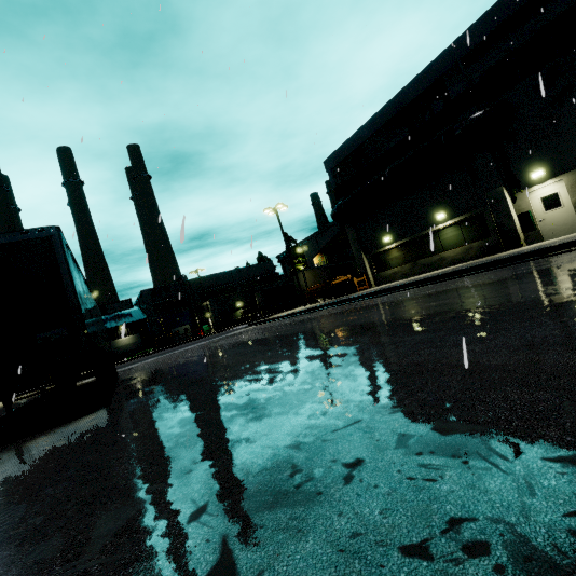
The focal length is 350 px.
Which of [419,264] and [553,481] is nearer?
[553,481]

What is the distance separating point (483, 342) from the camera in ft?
11.5

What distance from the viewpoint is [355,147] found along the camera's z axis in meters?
24.7

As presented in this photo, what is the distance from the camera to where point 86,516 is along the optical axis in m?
2.28

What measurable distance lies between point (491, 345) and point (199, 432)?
2.96 m

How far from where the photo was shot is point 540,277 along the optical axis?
22.2 feet

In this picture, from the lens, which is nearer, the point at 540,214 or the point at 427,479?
the point at 427,479

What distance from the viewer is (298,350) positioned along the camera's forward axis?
7.05 metres

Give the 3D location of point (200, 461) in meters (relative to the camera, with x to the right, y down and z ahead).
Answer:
(-0.67, 1.33, 2.64)

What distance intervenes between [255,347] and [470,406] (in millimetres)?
8470

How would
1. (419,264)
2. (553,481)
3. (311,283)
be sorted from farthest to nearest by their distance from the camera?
1. (311,283)
2. (419,264)
3. (553,481)

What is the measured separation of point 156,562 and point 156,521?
1.29ft

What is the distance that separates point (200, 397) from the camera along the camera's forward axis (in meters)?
5.19

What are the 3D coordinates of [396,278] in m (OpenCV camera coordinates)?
(7.72, -0.63, 24.74)

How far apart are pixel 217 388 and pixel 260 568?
4280 millimetres

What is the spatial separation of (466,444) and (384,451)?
0.42 m

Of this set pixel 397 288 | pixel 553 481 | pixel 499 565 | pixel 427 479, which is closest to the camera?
pixel 499 565

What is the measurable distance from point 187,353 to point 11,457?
14539 mm

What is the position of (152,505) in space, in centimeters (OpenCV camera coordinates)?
(-84, 135, 215)

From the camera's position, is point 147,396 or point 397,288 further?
point 397,288

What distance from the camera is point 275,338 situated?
11502 mm

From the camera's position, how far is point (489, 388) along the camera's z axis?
2.36 meters

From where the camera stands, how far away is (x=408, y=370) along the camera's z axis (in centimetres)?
334
